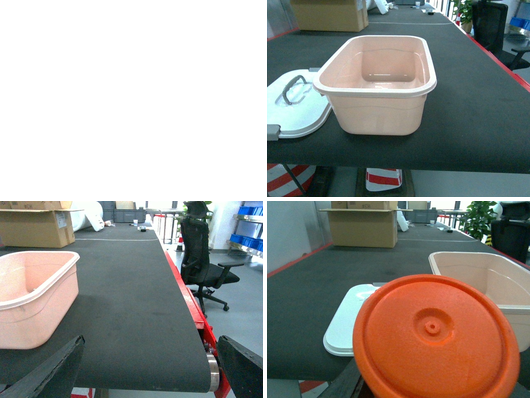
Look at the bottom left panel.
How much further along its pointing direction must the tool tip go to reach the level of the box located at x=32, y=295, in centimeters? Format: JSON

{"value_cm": 18.1}

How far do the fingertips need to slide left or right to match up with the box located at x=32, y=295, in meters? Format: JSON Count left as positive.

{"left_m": 0.195}

